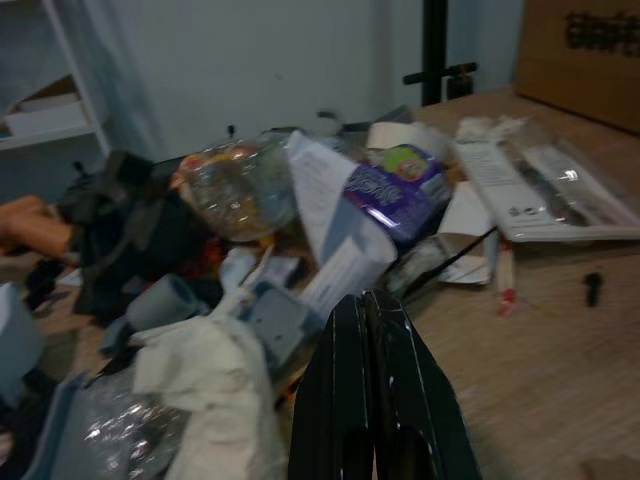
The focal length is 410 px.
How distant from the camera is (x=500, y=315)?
232 mm

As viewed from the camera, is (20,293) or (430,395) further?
(20,293)

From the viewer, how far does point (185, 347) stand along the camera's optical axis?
0.653ft

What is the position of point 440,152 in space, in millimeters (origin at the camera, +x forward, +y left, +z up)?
(340, -97, 71)

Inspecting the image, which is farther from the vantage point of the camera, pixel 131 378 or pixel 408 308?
pixel 408 308

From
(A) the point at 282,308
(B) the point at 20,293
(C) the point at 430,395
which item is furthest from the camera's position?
(B) the point at 20,293

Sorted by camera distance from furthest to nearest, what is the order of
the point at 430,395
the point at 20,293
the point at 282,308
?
the point at 20,293
the point at 282,308
the point at 430,395

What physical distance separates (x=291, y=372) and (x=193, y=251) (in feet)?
0.384

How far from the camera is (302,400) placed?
7.4 cm

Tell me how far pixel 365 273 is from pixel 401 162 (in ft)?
0.374

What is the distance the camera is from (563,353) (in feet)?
0.670

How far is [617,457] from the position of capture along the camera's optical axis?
15.9 centimetres

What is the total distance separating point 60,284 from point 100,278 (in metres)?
0.095

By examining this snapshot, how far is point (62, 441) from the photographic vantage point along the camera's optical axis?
7.27 inches

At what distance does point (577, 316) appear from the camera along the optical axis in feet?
0.733

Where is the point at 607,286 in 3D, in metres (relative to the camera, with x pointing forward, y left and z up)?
(0.240, -0.167, -0.029)

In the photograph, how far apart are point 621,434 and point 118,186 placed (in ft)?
0.971

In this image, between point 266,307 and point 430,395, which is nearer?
point 430,395

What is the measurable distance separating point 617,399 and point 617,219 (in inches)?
5.73

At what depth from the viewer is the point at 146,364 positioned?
0.627ft

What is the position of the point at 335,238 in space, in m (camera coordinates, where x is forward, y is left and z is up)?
(0.239, -0.006, 0.000)

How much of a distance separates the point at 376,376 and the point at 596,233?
0.247m

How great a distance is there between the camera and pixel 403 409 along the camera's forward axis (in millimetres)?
67
